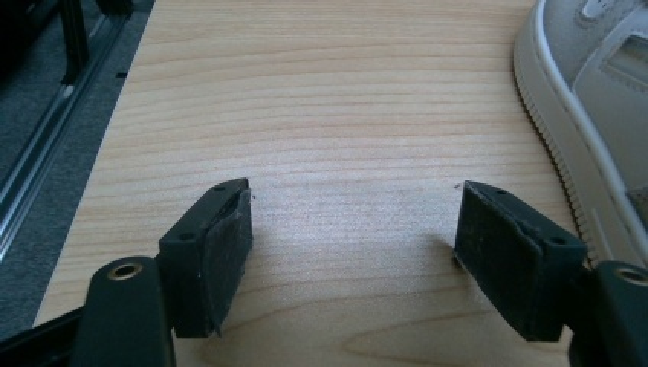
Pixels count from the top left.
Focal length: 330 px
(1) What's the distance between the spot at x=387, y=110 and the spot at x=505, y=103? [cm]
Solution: 5.1 cm
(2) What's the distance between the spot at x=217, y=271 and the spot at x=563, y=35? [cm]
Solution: 14.5 cm
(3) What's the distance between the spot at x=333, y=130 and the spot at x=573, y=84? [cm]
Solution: 8.7 cm
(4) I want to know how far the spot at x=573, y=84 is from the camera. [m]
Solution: 0.116 m
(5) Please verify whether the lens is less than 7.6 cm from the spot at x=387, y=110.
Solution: no
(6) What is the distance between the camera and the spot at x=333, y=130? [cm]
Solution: 13.1 cm
